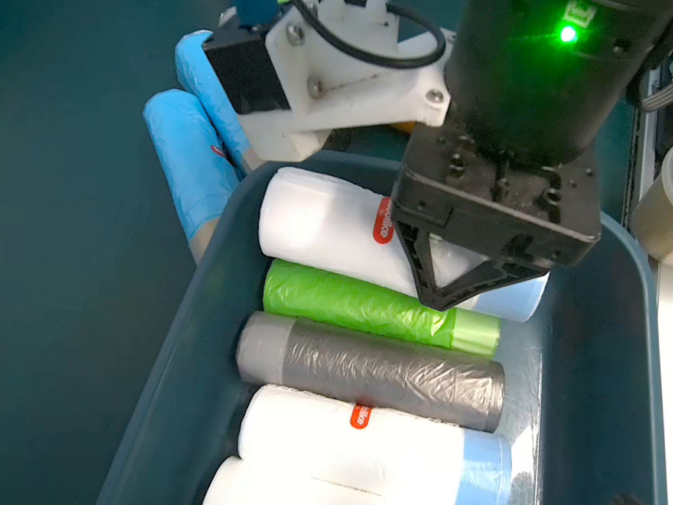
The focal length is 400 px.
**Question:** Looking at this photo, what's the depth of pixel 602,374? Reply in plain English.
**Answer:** Maybe 0.21 metres.

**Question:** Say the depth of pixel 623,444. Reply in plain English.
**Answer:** About 0.18 metres.

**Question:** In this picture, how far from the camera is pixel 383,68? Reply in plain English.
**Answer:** It's roughly 0.14 metres from the lens.

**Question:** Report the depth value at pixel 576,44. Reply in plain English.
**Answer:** It's roughly 0.10 metres from the lens.

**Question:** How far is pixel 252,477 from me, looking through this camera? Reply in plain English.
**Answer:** Somewhere near 0.21 metres.

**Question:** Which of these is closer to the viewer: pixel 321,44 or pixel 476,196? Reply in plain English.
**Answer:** Pixel 476,196 is in front.

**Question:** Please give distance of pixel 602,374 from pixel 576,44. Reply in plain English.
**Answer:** Estimated: 0.19 metres.

